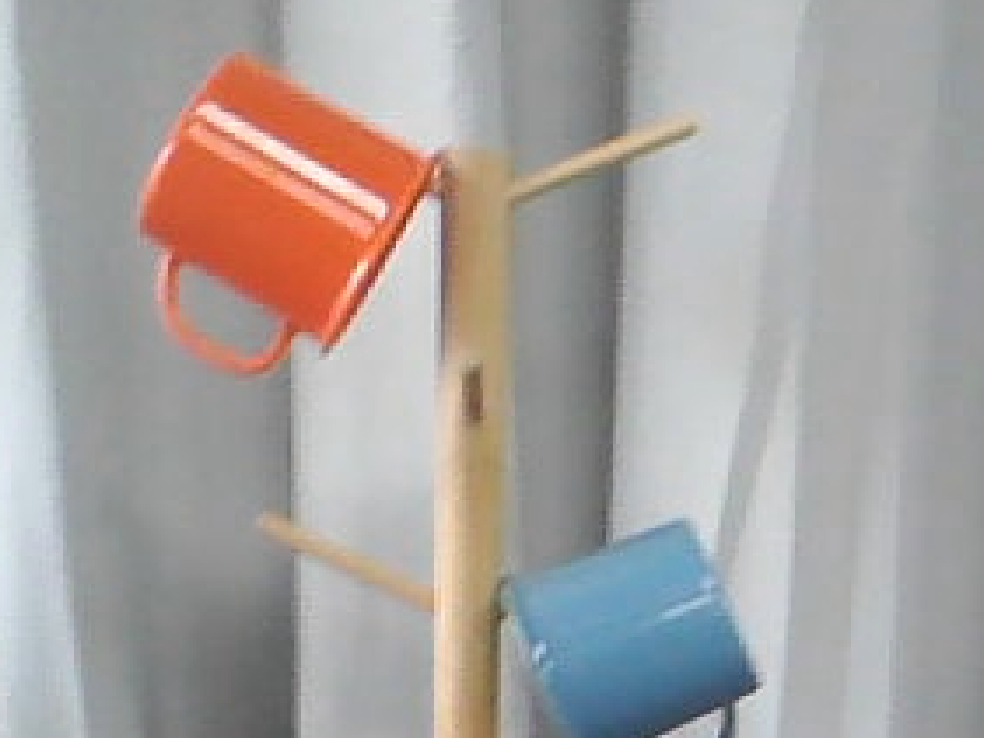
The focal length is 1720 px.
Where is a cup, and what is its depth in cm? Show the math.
Location: (625, 631)
Endpoints: (544, 701), (737, 626)
Size in the image = √((737 - 544)² + (701 - 626)²) = 207 px
Physical size ≈ 6.7 cm
Depth = focal length × physical size / size in the image = 1720 × 6.7 / 207 = 55.7 cm
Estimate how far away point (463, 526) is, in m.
0.56
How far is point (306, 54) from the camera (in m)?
0.67
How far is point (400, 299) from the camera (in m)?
0.69
